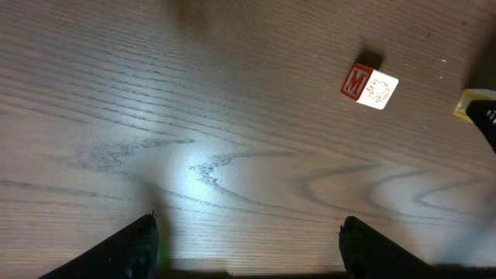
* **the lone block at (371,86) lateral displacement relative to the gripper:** 10.4 centimeters to the right
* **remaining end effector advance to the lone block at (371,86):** 14.2 centimeters
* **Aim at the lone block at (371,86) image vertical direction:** Up
